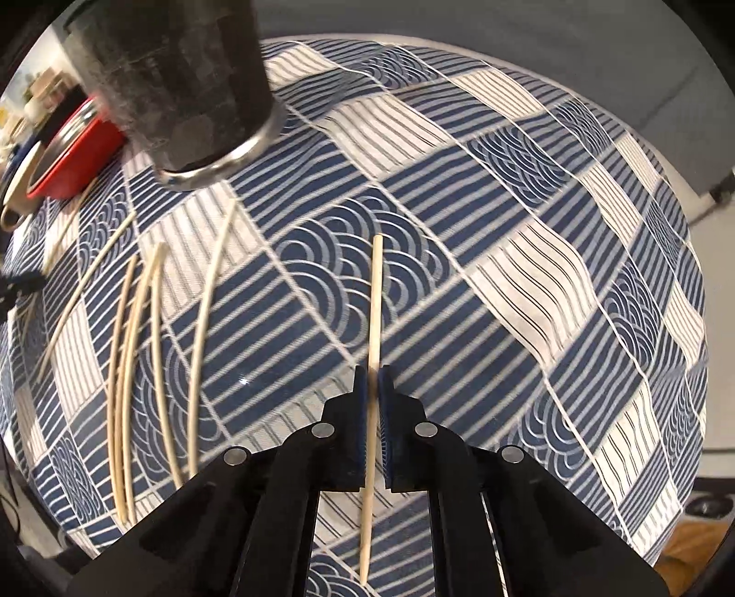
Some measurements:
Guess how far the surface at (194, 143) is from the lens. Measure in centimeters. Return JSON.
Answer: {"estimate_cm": 12.6}
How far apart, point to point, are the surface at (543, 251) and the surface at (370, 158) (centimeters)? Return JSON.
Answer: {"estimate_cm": 12.3}
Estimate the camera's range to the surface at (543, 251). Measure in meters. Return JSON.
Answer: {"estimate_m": 0.149}
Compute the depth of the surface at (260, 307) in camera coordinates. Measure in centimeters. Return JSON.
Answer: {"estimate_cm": 13.7}
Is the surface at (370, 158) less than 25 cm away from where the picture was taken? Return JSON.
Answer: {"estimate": true}
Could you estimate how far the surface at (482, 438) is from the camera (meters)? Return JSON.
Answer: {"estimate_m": 0.122}
